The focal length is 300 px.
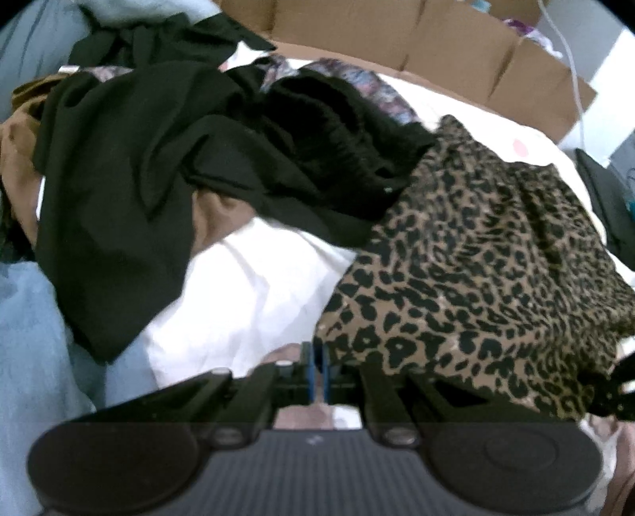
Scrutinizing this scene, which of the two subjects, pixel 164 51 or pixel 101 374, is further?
pixel 164 51

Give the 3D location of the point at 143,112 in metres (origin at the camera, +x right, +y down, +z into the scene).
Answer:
(-0.168, -0.165, 0.220)

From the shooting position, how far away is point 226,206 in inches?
9.87

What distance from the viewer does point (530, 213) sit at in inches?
12.79

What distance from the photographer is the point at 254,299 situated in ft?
0.808

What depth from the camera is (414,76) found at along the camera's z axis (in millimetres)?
511

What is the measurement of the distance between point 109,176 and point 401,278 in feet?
0.886

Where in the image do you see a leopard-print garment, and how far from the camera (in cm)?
(476,258), 28.8 cm

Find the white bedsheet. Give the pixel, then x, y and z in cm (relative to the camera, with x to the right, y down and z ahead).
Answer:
[246, 298], at (-5.6, 1.7, 24.6)

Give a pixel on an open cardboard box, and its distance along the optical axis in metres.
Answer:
(437,48), 0.435 metres

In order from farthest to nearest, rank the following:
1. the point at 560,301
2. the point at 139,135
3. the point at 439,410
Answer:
the point at 560,301
the point at 139,135
the point at 439,410

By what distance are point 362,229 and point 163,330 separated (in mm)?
204

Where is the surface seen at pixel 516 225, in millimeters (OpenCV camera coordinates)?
(261, -68, 304)

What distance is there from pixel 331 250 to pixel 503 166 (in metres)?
0.325

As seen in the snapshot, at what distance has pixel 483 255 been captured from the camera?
289mm

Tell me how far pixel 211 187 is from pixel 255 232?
60mm

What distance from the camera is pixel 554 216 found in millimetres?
307

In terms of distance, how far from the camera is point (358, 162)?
0.788ft

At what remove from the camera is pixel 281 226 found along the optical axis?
0.903ft

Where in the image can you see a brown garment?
(16, 159)

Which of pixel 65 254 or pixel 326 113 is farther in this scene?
pixel 326 113
